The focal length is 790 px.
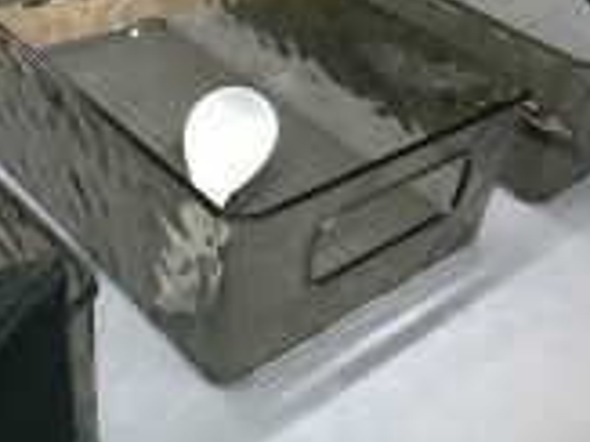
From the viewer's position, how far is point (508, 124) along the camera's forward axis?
1.001ft

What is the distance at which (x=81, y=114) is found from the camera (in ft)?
0.89

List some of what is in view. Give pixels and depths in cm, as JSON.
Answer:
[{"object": "white spoon", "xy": [229, 139], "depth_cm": 36.3}]

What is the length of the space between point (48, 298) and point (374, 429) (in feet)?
0.64

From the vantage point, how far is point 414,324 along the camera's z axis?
0.31m

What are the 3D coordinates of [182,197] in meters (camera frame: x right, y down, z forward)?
(-0.034, -0.007, 0.238)

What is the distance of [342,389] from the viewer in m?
0.28

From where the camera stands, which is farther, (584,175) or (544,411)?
(584,175)

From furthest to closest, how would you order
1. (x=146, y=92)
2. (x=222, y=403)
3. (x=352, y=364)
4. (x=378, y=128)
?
(x=146, y=92), (x=378, y=128), (x=352, y=364), (x=222, y=403)

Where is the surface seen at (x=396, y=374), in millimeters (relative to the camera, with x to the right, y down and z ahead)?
(37, 57, 288)

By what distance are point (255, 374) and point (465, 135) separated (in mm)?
115

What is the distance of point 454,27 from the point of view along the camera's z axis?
0.38 m

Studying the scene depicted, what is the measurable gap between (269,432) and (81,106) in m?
0.13

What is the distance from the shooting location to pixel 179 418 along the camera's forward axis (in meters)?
0.26

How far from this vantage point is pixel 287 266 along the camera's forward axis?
0.25 metres

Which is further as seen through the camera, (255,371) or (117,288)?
(117,288)

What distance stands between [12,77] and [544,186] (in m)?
0.24

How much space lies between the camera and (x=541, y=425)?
0.28m
